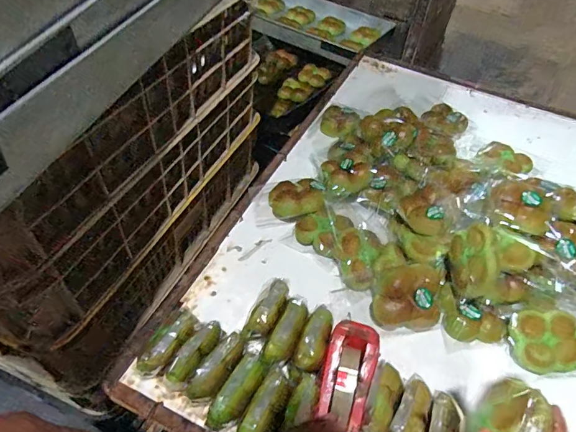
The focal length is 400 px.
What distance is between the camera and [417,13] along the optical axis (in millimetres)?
1489

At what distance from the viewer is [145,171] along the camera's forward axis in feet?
1.776

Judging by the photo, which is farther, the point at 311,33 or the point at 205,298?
the point at 311,33

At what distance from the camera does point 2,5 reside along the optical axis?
267 millimetres

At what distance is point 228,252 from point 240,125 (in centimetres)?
25.0

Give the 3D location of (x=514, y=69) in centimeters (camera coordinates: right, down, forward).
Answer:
(112.1, -72.2, 195.0)

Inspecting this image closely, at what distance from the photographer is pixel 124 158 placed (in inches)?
19.39

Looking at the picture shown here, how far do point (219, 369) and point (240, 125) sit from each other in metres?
0.462

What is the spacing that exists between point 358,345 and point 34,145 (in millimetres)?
455

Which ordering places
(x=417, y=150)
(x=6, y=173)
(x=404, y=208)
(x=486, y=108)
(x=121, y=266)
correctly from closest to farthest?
(x=6, y=173) < (x=121, y=266) < (x=404, y=208) < (x=417, y=150) < (x=486, y=108)

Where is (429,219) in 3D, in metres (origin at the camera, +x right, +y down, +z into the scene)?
(0.262, 0.007, 0.730)

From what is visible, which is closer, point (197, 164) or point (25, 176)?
point (25, 176)

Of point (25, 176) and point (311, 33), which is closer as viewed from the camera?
point (25, 176)

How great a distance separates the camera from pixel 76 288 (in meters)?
0.493

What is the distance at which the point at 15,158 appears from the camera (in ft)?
0.987

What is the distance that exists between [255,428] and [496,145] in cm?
88.5

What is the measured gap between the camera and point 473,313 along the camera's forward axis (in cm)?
67.0

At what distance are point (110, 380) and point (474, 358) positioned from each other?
583 mm

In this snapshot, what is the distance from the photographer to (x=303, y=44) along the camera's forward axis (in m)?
1.566

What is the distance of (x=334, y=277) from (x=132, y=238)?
0.360 m

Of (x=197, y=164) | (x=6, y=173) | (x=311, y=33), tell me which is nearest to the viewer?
(x=6, y=173)

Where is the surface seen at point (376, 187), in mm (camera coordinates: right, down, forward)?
(186, -60, 831)

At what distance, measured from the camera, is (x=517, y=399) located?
37.1 cm
